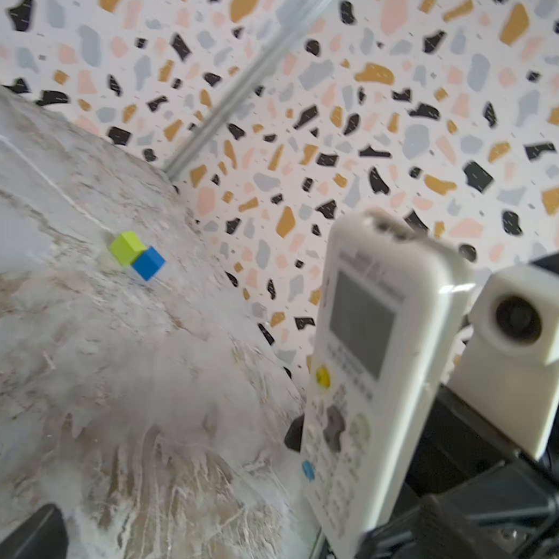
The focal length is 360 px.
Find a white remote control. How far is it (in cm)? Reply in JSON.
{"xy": [395, 280], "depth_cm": 9.9}
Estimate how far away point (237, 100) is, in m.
0.799
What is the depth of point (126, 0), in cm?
54.0
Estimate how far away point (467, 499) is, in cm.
14.2
